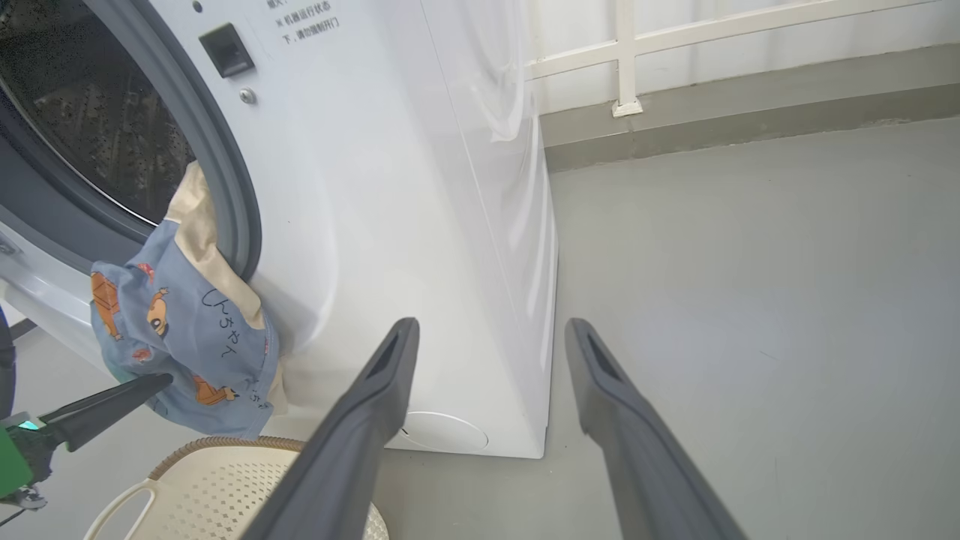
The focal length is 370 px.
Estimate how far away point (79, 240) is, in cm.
34.4
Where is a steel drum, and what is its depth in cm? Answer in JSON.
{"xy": [98, 112], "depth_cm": 44.5}
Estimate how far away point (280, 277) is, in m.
0.297
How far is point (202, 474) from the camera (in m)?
0.426
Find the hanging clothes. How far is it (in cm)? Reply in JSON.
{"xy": [179, 322], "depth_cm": 26.4}
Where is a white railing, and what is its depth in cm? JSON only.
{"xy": [622, 68], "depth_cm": 83.5}
